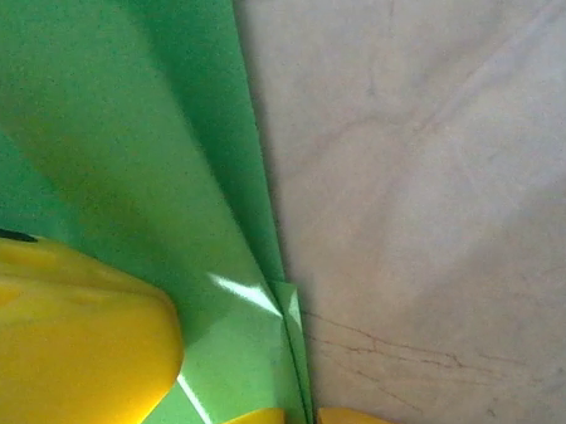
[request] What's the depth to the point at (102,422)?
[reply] Approximately 7.1 cm.
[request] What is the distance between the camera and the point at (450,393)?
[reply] Approximately 7.2 cm.
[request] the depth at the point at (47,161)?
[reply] Approximately 9.9 cm.
